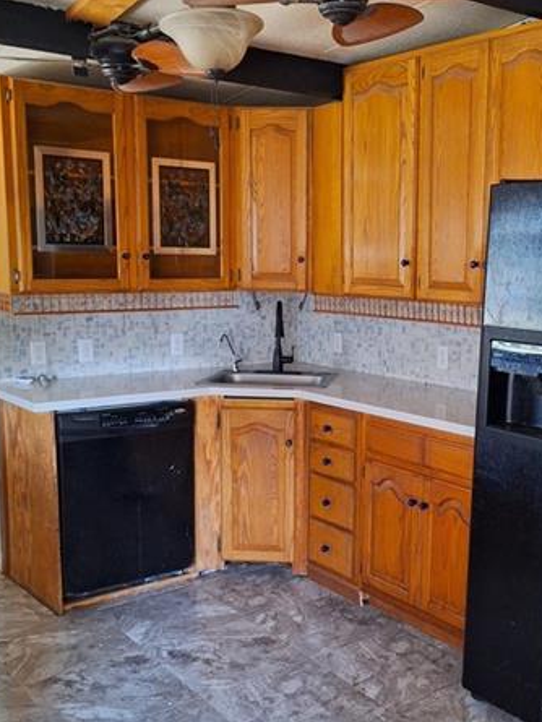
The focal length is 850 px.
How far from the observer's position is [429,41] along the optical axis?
365 centimetres

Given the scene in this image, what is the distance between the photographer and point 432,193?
3.46 meters

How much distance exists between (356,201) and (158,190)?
37.6 inches

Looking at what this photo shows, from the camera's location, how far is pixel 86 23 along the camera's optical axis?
3.25 meters

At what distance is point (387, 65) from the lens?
366 centimetres

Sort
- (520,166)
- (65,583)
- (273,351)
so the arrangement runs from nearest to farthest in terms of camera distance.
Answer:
(520,166) < (65,583) < (273,351)

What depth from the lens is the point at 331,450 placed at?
384cm

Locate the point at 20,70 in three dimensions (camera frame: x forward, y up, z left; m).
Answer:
(4.04, 1.33, 1.14)

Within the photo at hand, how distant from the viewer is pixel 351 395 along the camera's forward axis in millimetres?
3761

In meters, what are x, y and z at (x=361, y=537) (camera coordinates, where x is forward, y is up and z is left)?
(3.71, -0.79, -0.40)

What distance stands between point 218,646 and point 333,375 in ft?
4.96

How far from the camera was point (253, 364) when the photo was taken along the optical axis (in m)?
4.72

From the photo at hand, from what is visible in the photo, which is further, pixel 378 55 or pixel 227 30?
pixel 378 55

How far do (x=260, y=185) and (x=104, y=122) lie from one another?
80cm

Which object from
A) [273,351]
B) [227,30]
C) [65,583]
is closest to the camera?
[227,30]

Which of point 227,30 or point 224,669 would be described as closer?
point 227,30

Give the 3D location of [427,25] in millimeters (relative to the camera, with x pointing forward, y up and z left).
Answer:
(3364, 1334, -625)

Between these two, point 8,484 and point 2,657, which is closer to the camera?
point 2,657

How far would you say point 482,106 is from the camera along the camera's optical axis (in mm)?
3203

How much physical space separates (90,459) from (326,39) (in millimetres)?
2030

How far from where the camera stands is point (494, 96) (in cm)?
315

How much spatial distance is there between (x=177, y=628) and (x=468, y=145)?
2.30 metres

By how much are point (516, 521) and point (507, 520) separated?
0.04 m
